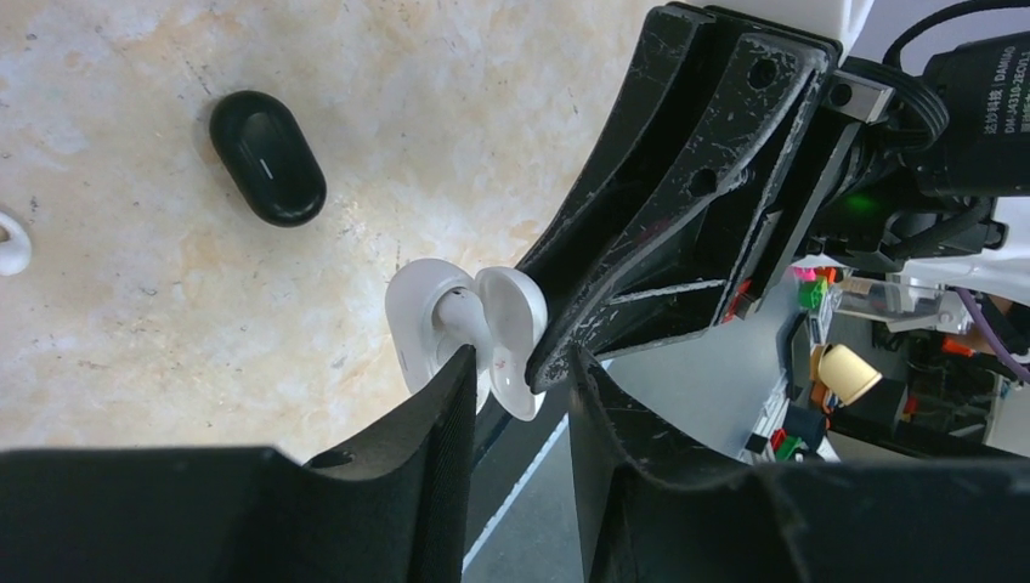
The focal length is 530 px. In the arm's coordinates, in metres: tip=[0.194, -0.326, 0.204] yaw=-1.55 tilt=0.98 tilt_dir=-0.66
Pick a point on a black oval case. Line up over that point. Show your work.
Black oval case: pixel (259, 140)
Where the gripper would land: (284, 282)
Error right in the picture ≈ -0.015 m
Error up in the picture ≈ 0.072 m
Picture right, in the arm's axes = (cos(yaw), sin(yaw)) = (cos(-1.55), sin(-1.55)) = (0.021, -1.000)
Picture up, in the arm's axes = (-sin(yaw), cos(yaw)) = (1.000, 0.021)
Move = error right * picture right + error up * picture up = -0.015 * (0.021, -1.000) + 0.072 * (1.000, 0.021) = (0.072, 0.017) m
Goal = tip + move = (0.194, -0.326) + (0.072, 0.017) = (0.266, -0.309) m
Distance to move = sqrt(0.072^2 + 0.017^2) = 0.074 m
Lined up to begin with (within 0.02 m)? 0.074 >= 0.02, so no
